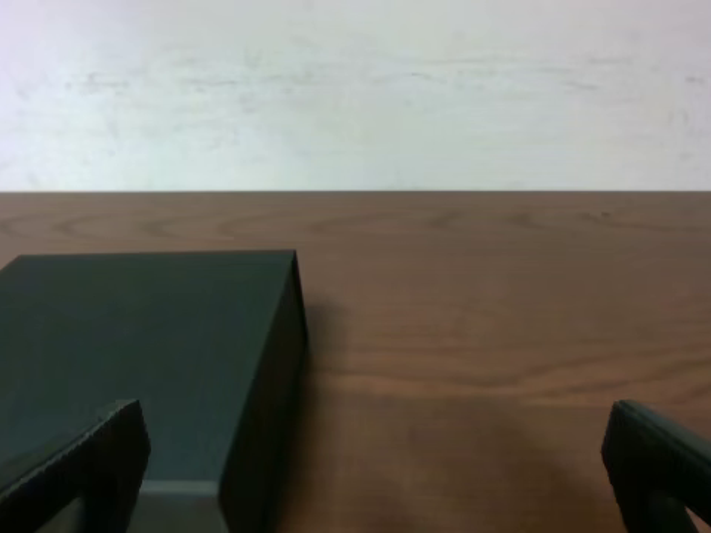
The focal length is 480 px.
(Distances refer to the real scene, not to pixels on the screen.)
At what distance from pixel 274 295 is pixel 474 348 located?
159mm

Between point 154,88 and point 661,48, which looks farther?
point 154,88

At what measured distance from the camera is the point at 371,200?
59.2cm

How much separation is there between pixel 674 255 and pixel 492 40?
0.940ft

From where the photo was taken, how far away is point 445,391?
32.2cm

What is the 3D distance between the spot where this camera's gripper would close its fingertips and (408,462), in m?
0.200

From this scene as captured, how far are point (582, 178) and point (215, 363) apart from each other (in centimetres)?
50.0

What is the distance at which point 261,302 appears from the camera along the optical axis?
0.283 meters

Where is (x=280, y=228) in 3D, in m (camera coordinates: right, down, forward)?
(-0.082, -0.042, 0.539)

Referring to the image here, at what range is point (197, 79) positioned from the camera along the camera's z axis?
1.873ft

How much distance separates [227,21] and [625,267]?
487 mm

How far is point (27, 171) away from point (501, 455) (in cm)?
70.7

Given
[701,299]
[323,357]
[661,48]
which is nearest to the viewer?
[323,357]

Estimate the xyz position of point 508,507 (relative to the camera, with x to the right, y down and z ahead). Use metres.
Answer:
(0.081, 0.127, 0.249)

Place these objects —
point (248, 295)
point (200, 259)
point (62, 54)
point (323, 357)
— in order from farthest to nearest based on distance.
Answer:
point (62, 54) > point (323, 357) > point (200, 259) > point (248, 295)

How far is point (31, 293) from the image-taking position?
305 mm

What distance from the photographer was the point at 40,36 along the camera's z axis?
0.571 metres

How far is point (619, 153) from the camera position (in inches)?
21.54

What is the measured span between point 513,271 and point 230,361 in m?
0.289

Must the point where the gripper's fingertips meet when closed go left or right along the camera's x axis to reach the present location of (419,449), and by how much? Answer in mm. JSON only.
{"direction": "right", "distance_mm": 35}

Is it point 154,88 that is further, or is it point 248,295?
point 154,88

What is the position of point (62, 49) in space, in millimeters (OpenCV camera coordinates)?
(-346, -257, 575)

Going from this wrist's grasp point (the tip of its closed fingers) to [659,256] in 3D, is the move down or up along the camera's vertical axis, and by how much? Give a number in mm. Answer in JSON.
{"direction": "up", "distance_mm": 43}

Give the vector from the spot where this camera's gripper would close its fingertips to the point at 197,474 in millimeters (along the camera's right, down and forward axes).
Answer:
(-64, 46, 93)

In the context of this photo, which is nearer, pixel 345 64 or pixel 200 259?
pixel 200 259

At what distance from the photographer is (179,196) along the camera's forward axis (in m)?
0.636

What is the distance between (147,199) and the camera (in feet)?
2.091
